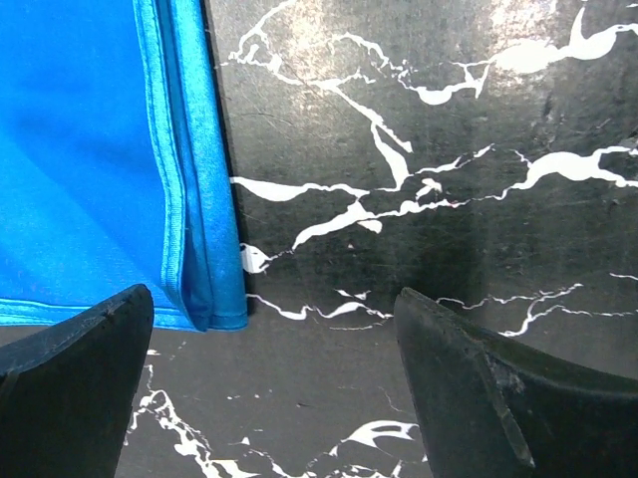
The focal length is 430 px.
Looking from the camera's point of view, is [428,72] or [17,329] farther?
[17,329]

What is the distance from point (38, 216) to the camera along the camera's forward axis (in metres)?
0.165

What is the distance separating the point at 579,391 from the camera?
64mm

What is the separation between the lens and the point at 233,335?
0.560 feet

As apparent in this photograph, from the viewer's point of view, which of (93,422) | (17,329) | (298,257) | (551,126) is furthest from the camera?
(17,329)

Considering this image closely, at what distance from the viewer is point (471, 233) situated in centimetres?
14.5

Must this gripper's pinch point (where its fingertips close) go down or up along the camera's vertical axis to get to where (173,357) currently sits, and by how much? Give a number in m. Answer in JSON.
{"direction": "down", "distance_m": 0.031}

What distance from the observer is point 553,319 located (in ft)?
0.488

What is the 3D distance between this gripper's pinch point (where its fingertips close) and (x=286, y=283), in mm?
13

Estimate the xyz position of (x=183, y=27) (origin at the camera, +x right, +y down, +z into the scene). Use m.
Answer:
(-0.043, -0.067, 0.133)

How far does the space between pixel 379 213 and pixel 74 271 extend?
0.126 metres

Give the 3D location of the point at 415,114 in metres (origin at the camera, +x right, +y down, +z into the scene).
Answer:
(0.030, -0.039, 0.137)

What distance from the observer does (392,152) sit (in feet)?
0.464

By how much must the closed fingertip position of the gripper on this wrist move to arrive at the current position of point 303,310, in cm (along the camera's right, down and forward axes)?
(1.0, 0.8, 1.4)

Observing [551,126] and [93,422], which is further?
[551,126]

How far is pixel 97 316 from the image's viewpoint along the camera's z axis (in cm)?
10.6

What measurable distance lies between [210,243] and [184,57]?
0.205 feet

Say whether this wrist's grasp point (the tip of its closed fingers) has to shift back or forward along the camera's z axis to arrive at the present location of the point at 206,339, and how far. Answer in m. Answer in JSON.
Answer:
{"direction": "forward", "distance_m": 0.025}

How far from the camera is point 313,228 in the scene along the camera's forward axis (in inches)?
6.02

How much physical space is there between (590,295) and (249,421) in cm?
13.6

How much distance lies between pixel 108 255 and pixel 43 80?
68 mm

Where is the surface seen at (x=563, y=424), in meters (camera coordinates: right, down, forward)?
(0.035, 0.027, 0.065)

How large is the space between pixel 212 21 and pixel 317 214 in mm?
73

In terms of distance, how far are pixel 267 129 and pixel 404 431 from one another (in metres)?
0.126

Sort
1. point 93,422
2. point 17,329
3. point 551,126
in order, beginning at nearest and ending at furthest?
point 93,422, point 551,126, point 17,329

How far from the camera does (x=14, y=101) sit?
151 millimetres
